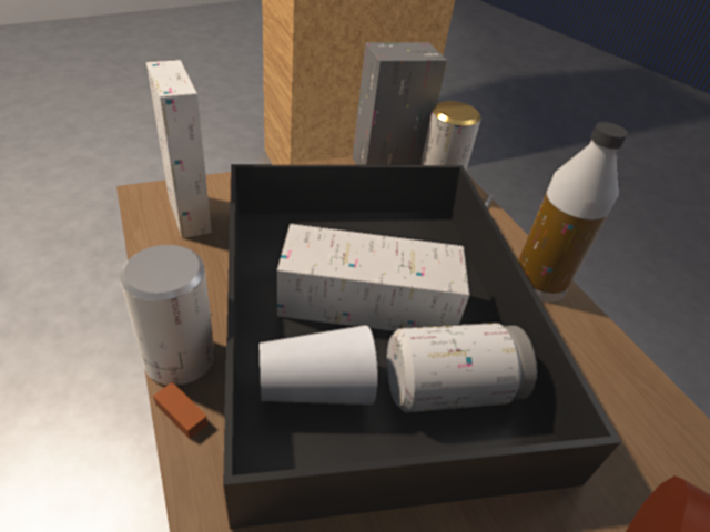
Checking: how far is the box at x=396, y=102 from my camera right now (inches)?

27.7 inches.

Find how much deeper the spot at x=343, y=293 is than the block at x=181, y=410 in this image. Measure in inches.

3.0 inches.

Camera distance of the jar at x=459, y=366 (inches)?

17.6 inches.

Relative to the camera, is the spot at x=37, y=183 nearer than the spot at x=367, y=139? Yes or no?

No.

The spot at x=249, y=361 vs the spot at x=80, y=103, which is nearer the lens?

The spot at x=249, y=361.

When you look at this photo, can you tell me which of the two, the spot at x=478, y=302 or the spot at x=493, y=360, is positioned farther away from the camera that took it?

The spot at x=478, y=302.

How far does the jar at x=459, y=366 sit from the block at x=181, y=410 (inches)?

9.6 inches.

